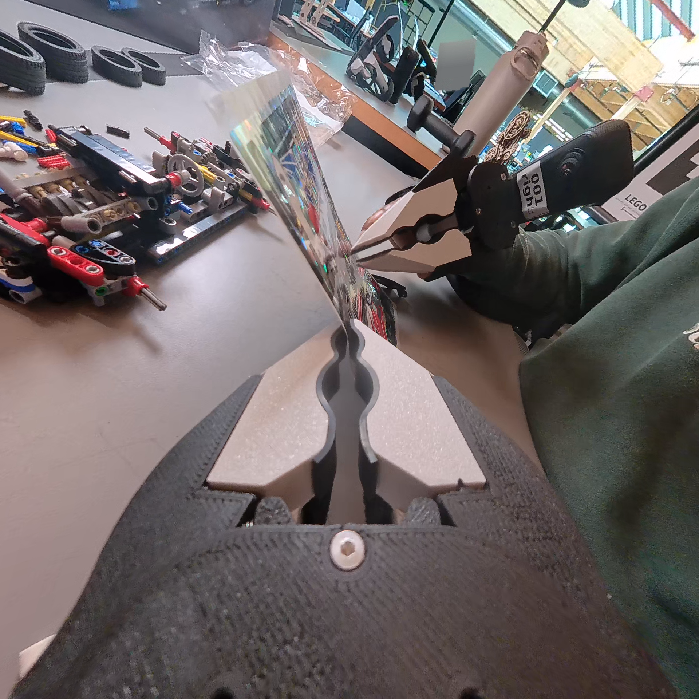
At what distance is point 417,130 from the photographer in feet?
2.209

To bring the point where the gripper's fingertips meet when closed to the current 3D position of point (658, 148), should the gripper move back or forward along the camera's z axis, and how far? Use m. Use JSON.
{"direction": "forward", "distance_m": 0.408}

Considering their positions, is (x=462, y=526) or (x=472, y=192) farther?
(x=472, y=192)

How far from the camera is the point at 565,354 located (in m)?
0.313

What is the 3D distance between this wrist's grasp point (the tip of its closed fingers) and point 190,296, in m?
0.116

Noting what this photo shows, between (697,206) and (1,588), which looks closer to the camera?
(1,588)

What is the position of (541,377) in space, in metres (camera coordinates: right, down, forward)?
(0.210, 0.030, 0.319)

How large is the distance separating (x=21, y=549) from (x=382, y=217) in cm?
24.9

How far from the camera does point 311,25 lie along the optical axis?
0.959m

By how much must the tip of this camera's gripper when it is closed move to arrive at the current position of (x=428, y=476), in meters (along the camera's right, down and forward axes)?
(0.018, 0.043, -0.086)

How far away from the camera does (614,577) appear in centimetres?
21.0

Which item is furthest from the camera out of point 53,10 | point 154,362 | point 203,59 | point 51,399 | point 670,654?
point 203,59

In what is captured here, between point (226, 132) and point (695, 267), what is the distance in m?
0.381

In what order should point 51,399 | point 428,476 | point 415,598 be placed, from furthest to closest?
point 51,399
point 428,476
point 415,598

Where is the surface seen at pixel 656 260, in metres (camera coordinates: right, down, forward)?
(0.317, -0.092, 0.303)

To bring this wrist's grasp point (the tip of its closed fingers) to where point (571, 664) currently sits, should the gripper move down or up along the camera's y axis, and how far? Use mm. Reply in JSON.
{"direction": "down", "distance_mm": 56}

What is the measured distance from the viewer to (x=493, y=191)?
0.812 feet

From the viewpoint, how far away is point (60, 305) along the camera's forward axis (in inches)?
6.01

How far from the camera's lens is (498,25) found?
401.6 centimetres

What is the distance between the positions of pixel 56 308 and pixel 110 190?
7.9 centimetres

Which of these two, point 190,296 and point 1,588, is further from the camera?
point 190,296

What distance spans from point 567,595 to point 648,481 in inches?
9.86

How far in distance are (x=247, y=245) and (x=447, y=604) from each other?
0.267 meters

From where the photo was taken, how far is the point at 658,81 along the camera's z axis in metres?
4.043

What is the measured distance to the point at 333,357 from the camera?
10.5 centimetres

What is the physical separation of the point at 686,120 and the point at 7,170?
3.101 ft

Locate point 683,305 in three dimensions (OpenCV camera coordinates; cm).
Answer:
(28.3, -3.8, 24.9)
